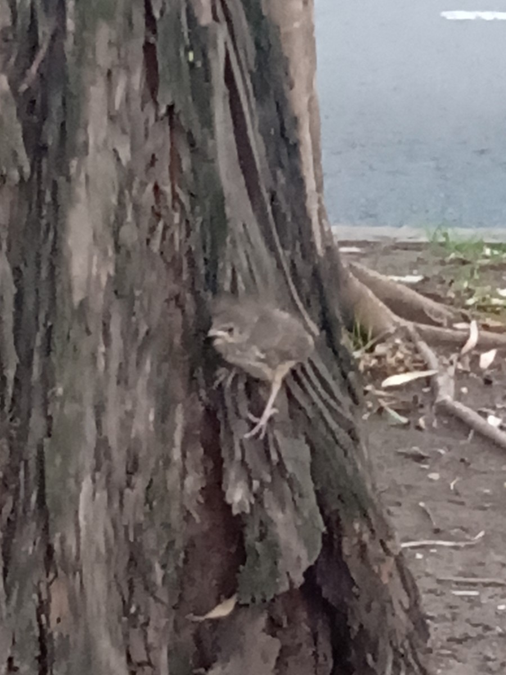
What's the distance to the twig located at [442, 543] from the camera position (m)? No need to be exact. Around 1.5 meters
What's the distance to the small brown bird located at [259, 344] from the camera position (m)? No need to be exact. Around 1.0 meters
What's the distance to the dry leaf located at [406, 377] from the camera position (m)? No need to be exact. Around 1.8 meters
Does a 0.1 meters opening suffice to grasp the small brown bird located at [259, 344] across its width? Yep
